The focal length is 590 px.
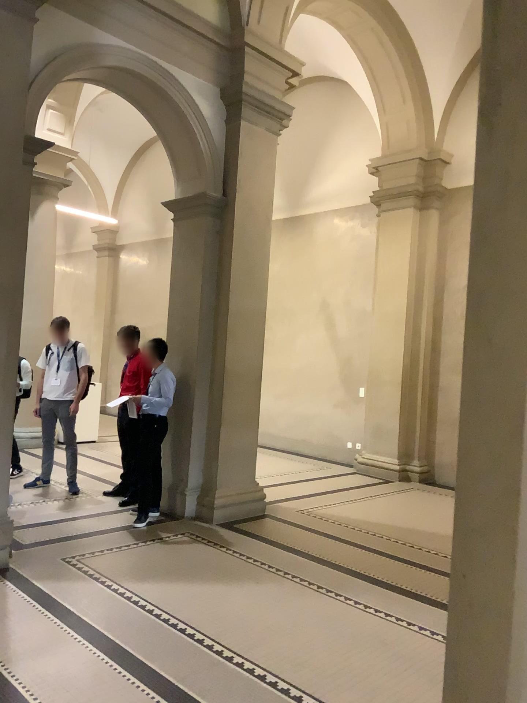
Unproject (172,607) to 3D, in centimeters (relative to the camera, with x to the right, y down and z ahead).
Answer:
(-55, 162, 363)

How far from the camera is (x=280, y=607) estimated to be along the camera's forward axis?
3760 mm

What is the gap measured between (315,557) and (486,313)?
3.95 meters

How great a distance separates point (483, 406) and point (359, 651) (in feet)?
8.44

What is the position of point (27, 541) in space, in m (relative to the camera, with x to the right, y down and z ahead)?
(-1.83, 1.53, 4.57)

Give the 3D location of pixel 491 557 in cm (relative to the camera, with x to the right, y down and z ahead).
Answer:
(45, 42, 116)

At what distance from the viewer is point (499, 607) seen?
3.71 ft

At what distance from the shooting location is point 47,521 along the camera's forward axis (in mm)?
4992

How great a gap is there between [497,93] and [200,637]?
3.08 m

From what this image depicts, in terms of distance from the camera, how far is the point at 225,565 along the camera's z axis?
4422 mm

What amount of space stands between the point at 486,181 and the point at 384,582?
3.68 meters

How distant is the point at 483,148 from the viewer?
4.06ft

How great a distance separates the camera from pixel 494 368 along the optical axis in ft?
3.87

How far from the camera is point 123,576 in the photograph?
403 cm

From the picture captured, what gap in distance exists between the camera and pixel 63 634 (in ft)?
10.5

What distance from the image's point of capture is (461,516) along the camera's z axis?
1234 millimetres
